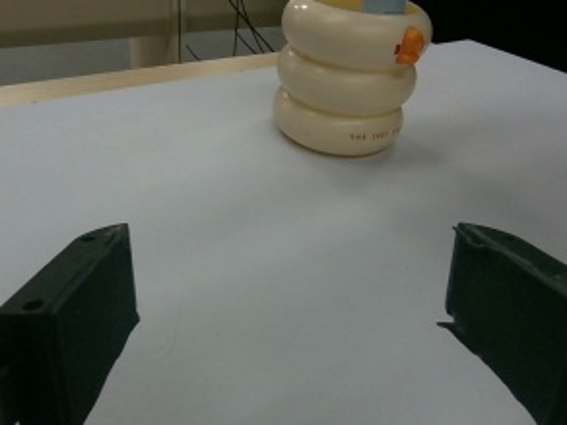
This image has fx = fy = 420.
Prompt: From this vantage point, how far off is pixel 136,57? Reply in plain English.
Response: I'd say 65.9 in.

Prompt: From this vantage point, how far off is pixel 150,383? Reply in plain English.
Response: I'd say 6.5 in.

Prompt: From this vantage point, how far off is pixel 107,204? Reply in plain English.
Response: I'd say 9.8 in.

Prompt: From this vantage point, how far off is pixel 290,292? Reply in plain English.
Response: I'd say 8.5 in.

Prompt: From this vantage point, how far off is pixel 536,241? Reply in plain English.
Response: I'd say 11.0 in.

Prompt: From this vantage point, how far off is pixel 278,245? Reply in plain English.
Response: I'd say 9.6 in.

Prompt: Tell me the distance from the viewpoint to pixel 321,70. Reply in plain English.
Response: Looks like 11.4 in.

